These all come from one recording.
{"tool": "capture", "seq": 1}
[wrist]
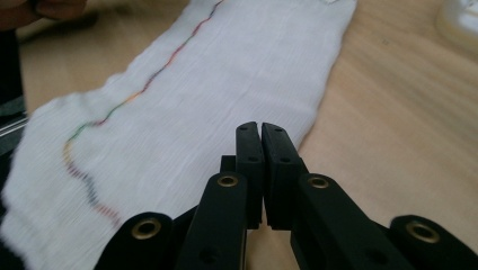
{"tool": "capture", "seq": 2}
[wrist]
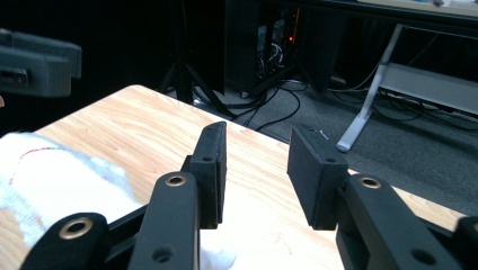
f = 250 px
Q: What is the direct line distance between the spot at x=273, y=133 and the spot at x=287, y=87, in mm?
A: distance from the spot at x=273, y=133 to the spot at x=287, y=87 is roughly 592 mm
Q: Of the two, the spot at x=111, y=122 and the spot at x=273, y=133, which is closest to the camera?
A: Between the spot at x=111, y=122 and the spot at x=273, y=133, the one more in the foreground is the spot at x=111, y=122.
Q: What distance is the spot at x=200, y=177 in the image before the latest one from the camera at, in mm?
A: The spot at x=200, y=177 in the image before the latest one sits 120 mm from the camera.
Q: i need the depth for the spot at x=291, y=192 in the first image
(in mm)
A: The spot at x=291, y=192 in the first image sits 74 mm from the camera.
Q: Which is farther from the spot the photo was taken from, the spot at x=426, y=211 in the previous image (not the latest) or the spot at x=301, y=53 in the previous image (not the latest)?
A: Of the spot at x=426, y=211 in the previous image (not the latest) and the spot at x=301, y=53 in the previous image (not the latest), the more distant from the viewpoint is the spot at x=301, y=53 in the previous image (not the latest).
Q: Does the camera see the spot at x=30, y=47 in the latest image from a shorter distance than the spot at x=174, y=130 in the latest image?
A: yes
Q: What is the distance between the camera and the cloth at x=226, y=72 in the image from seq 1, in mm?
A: Measured from the camera, the cloth at x=226, y=72 in the image from seq 1 is 180 mm away.
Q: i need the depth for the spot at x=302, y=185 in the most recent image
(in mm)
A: The spot at x=302, y=185 in the most recent image appears at a camera distance of 90 mm.
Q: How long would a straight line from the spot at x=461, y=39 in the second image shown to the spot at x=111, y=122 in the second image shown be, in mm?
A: The 3D distance between the spot at x=461, y=39 in the second image shown and the spot at x=111, y=122 in the second image shown comes to 1761 mm.
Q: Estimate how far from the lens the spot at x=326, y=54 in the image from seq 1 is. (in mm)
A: The depth of the spot at x=326, y=54 in the image from seq 1 is 179 mm.
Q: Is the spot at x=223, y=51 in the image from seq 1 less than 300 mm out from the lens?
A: yes
